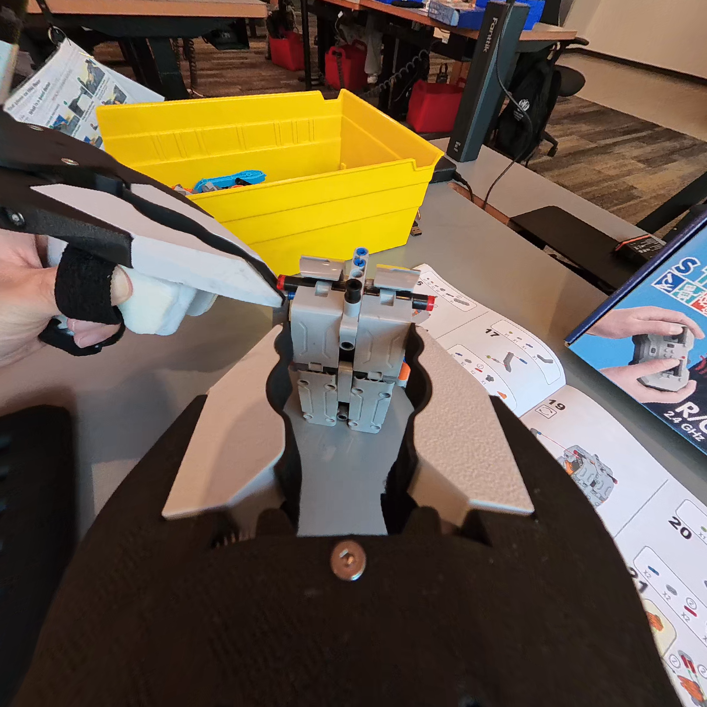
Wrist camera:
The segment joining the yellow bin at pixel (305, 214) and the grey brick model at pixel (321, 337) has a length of 0.167 m.
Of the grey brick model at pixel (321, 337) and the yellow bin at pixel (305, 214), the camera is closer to the grey brick model.
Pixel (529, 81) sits 1.897 m from the camera.
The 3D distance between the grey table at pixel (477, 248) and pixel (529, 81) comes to 2.423 m.
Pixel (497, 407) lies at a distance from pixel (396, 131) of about 0.345 m.
